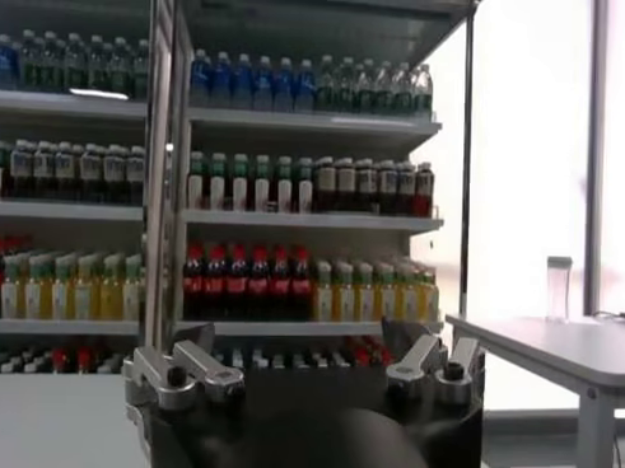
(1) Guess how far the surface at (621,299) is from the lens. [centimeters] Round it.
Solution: Maybe 222 cm.
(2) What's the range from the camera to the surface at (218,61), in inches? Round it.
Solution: Somewhere near 55 in.
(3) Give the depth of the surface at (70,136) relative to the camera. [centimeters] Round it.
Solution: It's 153 cm away.
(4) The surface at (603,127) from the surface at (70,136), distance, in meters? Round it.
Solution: The distance is about 2.45 m.
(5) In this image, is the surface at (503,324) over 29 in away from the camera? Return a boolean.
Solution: True
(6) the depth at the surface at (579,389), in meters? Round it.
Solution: Close to 0.80 m.
